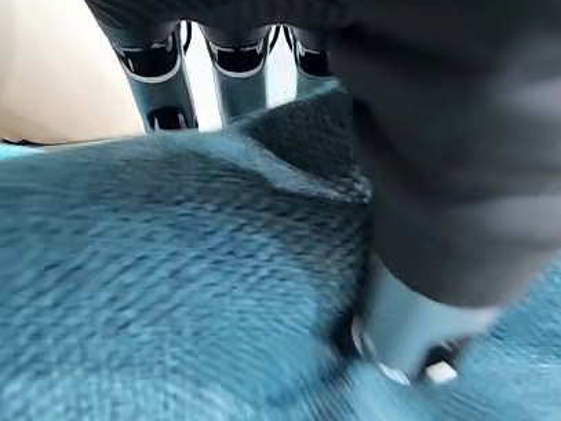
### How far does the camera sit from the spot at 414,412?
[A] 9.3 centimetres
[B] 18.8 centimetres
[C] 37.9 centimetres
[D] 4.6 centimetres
A

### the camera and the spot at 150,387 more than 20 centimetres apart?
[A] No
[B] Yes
A

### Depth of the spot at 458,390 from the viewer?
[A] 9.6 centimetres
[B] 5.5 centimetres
A

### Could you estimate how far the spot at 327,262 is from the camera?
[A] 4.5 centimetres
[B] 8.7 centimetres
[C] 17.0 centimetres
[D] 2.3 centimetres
B

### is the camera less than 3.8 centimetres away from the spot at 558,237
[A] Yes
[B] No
B

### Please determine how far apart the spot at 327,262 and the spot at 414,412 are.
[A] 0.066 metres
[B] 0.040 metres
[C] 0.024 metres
B

